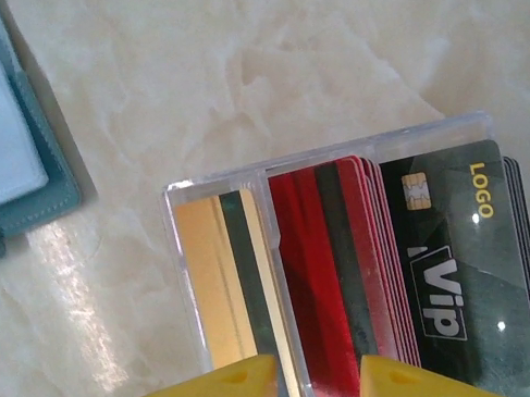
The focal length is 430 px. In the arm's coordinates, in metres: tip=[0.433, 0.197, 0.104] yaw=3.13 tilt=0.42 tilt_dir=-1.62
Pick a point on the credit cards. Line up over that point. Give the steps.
Credit cards: pixel (360, 277)
Going straight down, the gripper lands at: (316, 317)
Gap right in the image: about 0.013 m
Gap up in the image: about 0.016 m
Image right, in the arm's axes = (cos(yaw), sin(yaw)) = (cos(3.13), sin(3.13)) = (-1.000, 0.012)
Image up, in the arm's axes = (-sin(yaw), cos(yaw)) = (-0.012, -1.000)
Move = gap right * image right + gap up * image up = 0.013 * (-1.000, 0.012) + 0.016 * (-0.012, -1.000) = (-0.013, -0.016) m
Target = tip + move = (0.433, 0.197) + (-0.013, -0.016) = (0.420, 0.181) m
Length of the move = sqrt((-0.013)^2 + (-0.016)^2) = 0.021 m
Lined up before moving (within 0.02 m)? 0.021 >= 0.02, so no
